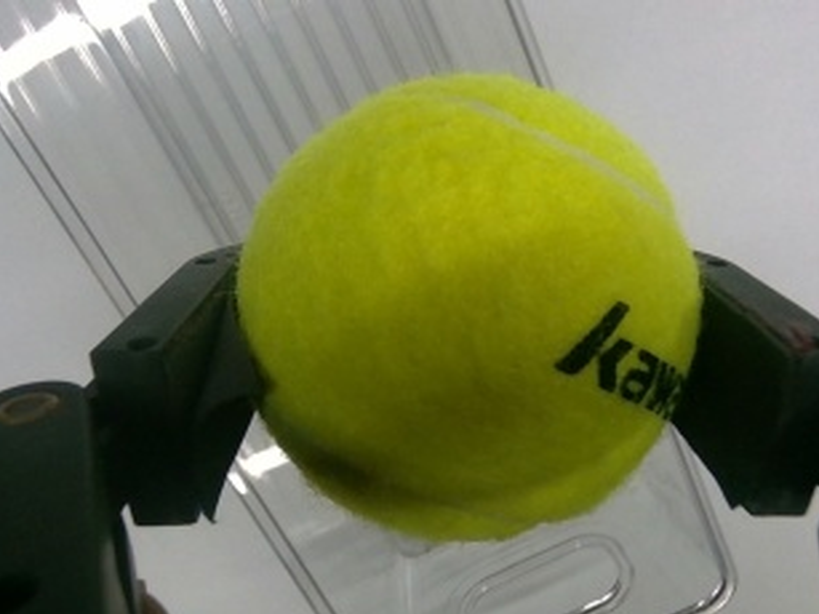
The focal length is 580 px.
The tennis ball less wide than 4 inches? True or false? True
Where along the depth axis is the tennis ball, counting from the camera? Roughly 2.1 inches
